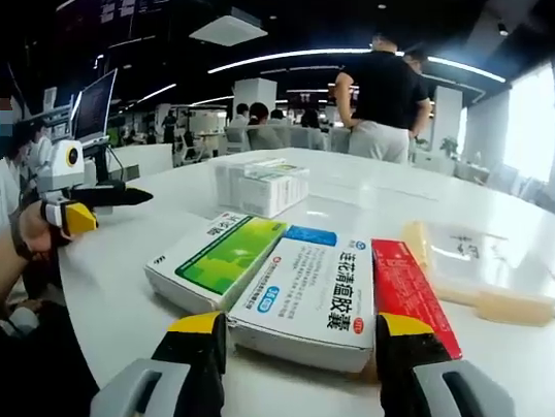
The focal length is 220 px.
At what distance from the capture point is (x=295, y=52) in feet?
11.35

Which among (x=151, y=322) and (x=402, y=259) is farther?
(x=402, y=259)

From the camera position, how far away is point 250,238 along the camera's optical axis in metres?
0.19

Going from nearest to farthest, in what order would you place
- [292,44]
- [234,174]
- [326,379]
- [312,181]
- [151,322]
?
[326,379]
[151,322]
[234,174]
[312,181]
[292,44]

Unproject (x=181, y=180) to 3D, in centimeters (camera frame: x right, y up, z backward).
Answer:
(-25.0, 7.5, -52.3)

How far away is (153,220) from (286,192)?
0.21m

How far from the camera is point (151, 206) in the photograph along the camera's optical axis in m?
0.35

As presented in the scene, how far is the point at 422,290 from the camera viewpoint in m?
0.13

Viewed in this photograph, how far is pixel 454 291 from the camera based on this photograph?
147 millimetres

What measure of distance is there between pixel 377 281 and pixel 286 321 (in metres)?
0.09

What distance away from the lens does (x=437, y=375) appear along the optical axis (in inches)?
1.56

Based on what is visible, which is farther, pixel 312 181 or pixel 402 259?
pixel 312 181

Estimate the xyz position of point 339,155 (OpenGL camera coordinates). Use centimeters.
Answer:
(32.1, 28.1, -108.6)

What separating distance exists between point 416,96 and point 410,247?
1.47 meters

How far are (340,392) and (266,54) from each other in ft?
15.61

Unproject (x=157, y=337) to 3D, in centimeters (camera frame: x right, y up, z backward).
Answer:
(-8.9, -8.9, -11.9)

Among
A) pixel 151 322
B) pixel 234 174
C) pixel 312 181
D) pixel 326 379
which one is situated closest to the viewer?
pixel 326 379

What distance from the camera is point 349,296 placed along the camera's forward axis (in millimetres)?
121

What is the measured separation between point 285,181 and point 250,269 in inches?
7.25

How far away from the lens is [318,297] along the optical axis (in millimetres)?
121

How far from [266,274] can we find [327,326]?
0.06 metres

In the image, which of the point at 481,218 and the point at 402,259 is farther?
the point at 481,218

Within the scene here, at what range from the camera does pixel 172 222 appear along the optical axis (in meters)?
0.29
